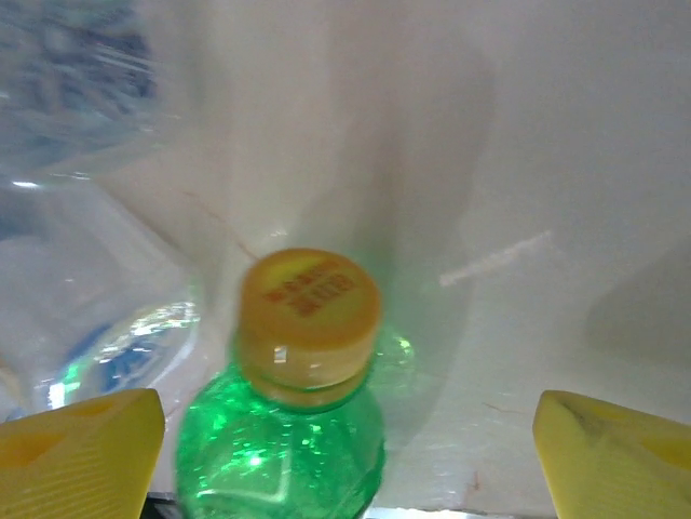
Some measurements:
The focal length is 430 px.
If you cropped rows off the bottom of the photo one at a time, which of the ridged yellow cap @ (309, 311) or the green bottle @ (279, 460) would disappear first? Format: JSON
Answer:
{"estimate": "the green bottle"}
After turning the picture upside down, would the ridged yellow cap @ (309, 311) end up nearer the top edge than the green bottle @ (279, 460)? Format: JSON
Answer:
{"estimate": "no"}
